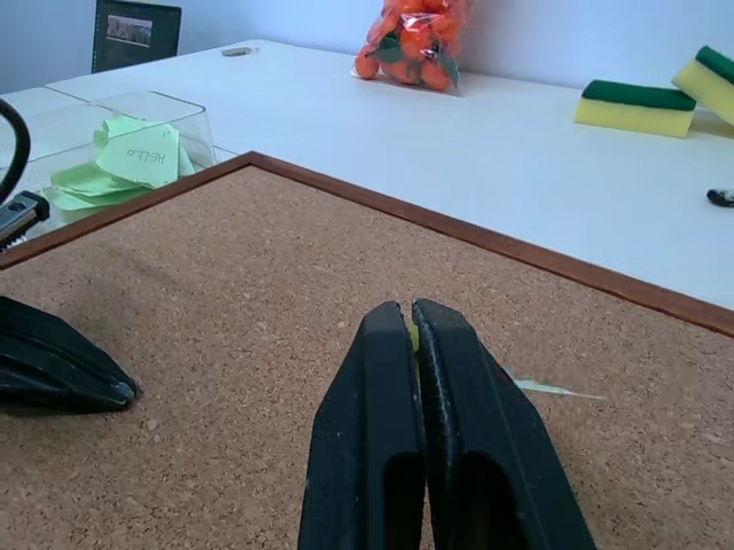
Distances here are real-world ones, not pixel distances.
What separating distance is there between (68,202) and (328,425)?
0.327 m

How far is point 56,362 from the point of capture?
16.1 centimetres

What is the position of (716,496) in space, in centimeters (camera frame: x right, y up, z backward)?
(10.9, -7.0, -13.9)

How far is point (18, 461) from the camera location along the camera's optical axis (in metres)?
0.152

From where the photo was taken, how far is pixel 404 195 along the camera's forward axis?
12.92 inches

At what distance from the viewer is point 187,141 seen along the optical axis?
339 millimetres

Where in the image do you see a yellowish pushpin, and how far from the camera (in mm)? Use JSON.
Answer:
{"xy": [412, 335], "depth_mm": 82}

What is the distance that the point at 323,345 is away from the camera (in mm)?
194

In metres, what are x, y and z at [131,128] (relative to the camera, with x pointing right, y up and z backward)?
(-0.189, 0.116, -0.363)

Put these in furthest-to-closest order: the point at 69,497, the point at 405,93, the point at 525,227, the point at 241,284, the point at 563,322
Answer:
the point at 405,93 > the point at 525,227 > the point at 241,284 > the point at 563,322 > the point at 69,497

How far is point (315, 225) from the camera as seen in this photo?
27.6 centimetres

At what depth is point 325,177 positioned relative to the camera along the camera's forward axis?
326 millimetres

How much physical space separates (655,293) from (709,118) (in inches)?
14.09

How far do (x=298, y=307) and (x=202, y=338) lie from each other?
0.148 ft

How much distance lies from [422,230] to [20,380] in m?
0.202

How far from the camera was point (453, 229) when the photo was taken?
0.876 ft

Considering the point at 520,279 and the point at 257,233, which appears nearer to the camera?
the point at 520,279

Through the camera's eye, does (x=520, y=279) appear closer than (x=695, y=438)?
No
